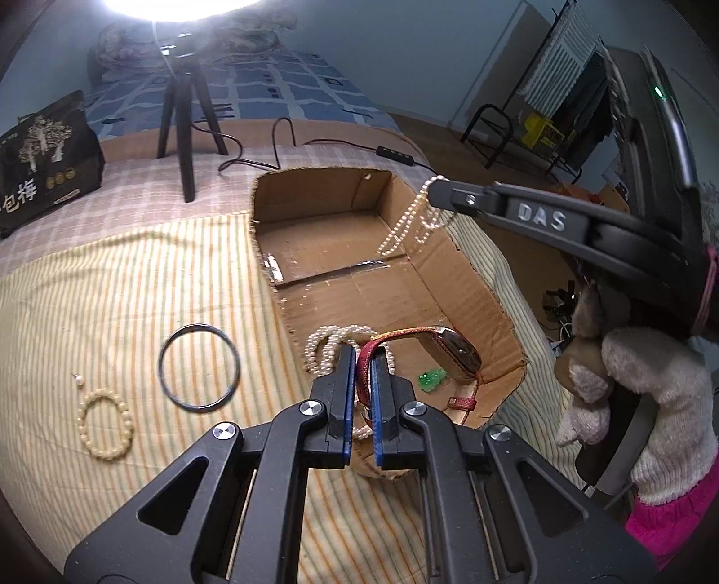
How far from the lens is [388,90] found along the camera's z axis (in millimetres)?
1471

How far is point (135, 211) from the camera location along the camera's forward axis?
0.23 metres

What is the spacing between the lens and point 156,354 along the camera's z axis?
6.78 inches

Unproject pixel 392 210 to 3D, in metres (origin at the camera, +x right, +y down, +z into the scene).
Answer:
(0.038, -0.086, 0.318)

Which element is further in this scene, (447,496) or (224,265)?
(224,265)

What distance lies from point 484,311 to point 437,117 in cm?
202.0

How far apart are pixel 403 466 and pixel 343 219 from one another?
0.922ft

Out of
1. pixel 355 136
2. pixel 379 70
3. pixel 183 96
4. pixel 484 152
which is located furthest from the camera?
pixel 484 152

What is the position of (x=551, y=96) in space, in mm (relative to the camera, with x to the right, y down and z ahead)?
(1326, -1298, 1235)

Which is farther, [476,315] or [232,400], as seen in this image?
[476,315]

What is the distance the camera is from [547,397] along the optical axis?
0.27m

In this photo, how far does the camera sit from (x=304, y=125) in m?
0.45

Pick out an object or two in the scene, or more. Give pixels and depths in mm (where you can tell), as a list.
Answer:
- black snack bag (42, 162)
- watch (451, 353)
- open cardboard box (467, 279): 255 mm
- green trinket (431, 380): 227 mm
- dark bangle (198, 366)
- cream bead bracelet (105, 422)

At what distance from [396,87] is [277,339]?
1.84m

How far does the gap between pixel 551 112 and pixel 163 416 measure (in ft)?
7.78

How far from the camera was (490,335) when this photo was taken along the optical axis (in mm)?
241

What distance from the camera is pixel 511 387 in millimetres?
190

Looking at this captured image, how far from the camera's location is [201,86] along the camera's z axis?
0.749 feet
